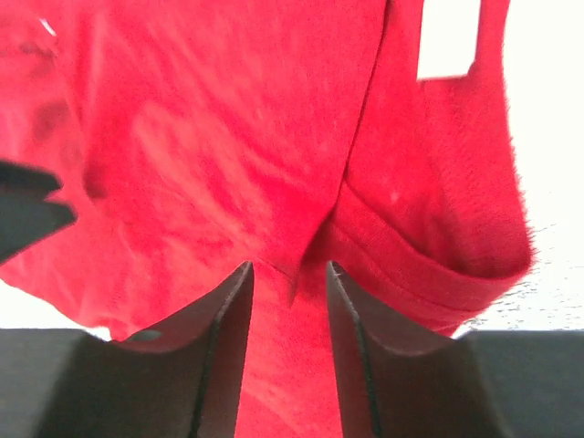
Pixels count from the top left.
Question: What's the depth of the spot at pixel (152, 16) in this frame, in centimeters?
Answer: Approx. 18.2cm.

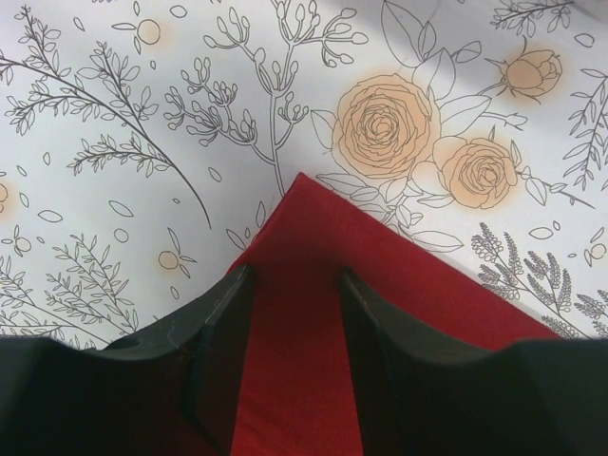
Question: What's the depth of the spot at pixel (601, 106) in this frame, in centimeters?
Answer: Approx. 13.4cm.

